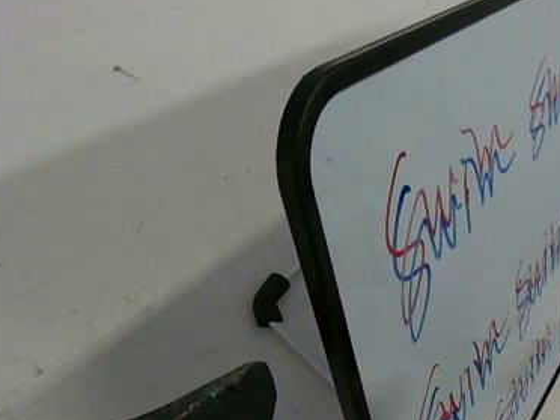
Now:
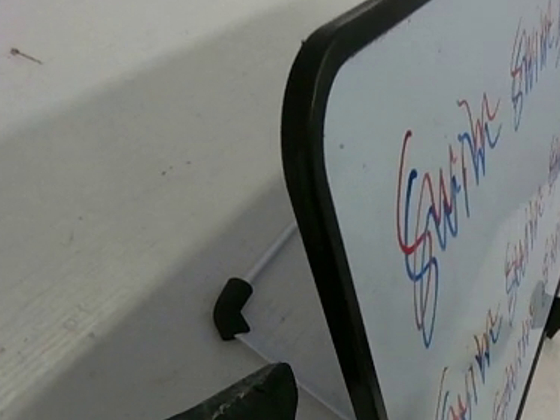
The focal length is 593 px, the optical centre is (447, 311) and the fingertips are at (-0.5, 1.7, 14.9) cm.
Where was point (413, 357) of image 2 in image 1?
[396, 347]
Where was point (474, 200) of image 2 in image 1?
[478, 219]
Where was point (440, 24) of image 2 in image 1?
[445, 63]
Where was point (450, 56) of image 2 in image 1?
[456, 90]
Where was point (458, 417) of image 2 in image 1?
[449, 414]
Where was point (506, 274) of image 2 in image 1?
[517, 291]
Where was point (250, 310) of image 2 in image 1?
[286, 303]
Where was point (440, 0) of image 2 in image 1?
[448, 42]
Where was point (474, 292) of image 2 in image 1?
[475, 302]
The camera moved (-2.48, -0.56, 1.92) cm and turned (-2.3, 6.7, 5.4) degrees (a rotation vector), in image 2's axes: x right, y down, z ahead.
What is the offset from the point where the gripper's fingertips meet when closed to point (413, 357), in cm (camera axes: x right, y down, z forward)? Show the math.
Match in image 1: (396, 347)
Lens distortion: small
Without the rotation = (396, 347) rotated by (2.3, -6.7, -5.4) degrees = (328, 332)
Parallax in x = 328 − 413 = -85 px
Pixels from centre = 328 − 447 = -119 px
Depth = (focal length × move right − pixels from centre × move ahead) / parallax = (593 × (-2.48) − (-119) × 1.92) / (-85) = (-1470.64 − (-228.48)) / (-85) = -1242.16 / (-85) = 14.6 cm
Right of the camera = (x − centre x) × depth / focal length = (413 − 447) × 14.6 / 593 = -0.8 cm
Down from the camera = (y − centre y) × depth / focal length = (357 − 311) × 14.6 / 593 = 1.1 cm
Offset = (right, down, depth) − fingertips = (-0.8, 1.1, 14.6) − (-0.5, 1.7, 14.9) = (-0.3, -0.6, -0.3) cm
Would closing now pinch that exact spot? yes
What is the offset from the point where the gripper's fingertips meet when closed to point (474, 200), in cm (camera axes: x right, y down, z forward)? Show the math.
Match in image 1: (478, 219)
Lens distortion: small
Without the rotation = (478, 219) rotated by (2.3, -6.7, -5.4) degrees = (399, 195)
Parallax in x = 399 − 474 = -75 px
Pixels from centre = 399 − 447 = -48 px
Depth = (focal length × move right − pixels from centre × move ahead) / parallax = (593 × (-2.48) − (-48) × 1.92) / (-75) = (-1470.64 − (-92.16)) / (-75) = -1378.48 / (-75) = 18.4 cm
Right of the camera = (x − centre x) × depth / focal length = (474 − 447) × 18.4 / 593 = 0.8 cm
Down from the camera = (y − centre y) × depth / focal length = (200 − 311) × 18.4 / 593 = -3.4 cm
Offset = (right, down, depth) − fingertips = (0.8, -3.4, 18.4) − (-0.5, 1.7, 14.9) = (1.3, -5.1, 3.5) cm
Would closing now pinch that exact spot? no
